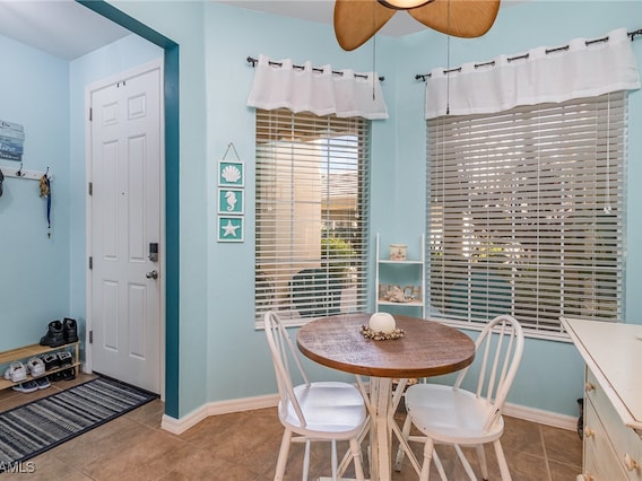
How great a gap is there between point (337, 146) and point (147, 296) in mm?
1852

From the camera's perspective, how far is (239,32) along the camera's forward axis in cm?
237

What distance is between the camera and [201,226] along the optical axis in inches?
89.7

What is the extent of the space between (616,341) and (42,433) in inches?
120

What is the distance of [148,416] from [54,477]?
2.03 ft

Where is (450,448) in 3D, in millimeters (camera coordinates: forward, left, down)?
(1997, -744, 1200)

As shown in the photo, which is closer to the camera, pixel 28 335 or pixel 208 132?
pixel 208 132

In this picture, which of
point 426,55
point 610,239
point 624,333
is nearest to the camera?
point 624,333

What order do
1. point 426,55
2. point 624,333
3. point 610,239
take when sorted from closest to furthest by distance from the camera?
point 624,333 → point 610,239 → point 426,55

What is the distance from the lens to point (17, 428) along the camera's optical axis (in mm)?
2143

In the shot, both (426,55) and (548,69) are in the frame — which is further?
(426,55)

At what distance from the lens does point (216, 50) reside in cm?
231

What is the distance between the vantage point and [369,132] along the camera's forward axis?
8.95ft

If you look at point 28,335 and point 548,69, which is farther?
point 28,335

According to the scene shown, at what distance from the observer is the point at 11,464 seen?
1.80 meters

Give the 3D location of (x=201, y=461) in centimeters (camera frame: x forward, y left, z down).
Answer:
(186, 64, 119)

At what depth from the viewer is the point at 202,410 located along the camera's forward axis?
2.29 m

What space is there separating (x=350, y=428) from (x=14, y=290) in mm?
2951

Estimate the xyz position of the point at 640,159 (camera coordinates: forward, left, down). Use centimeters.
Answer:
(206, -189, -48)

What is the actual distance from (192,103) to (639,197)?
2.77m

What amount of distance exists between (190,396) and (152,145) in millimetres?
1817

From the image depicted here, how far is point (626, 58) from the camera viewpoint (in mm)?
2020

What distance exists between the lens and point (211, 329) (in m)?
2.34
